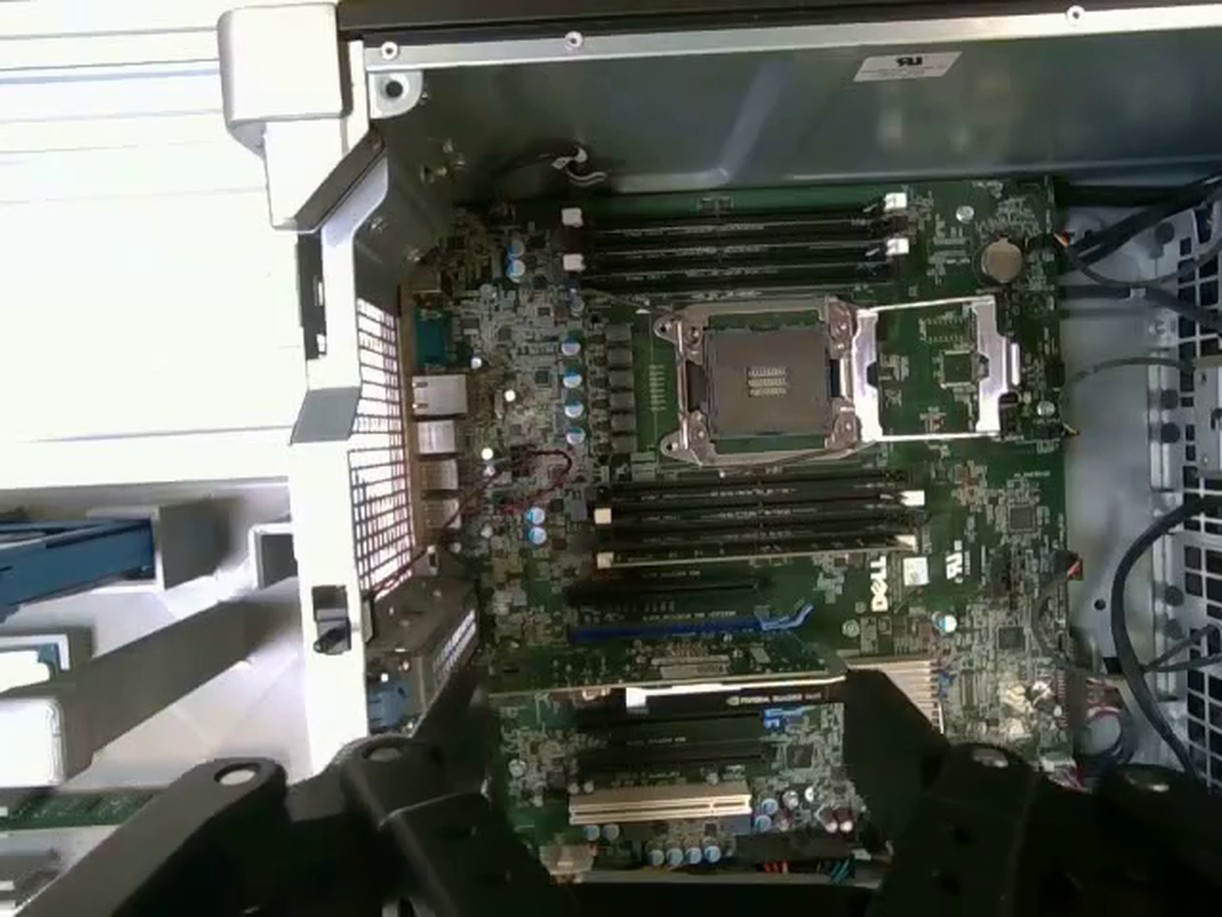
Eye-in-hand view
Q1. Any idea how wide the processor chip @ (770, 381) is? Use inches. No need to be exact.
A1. 2

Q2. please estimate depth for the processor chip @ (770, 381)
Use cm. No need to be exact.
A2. 35

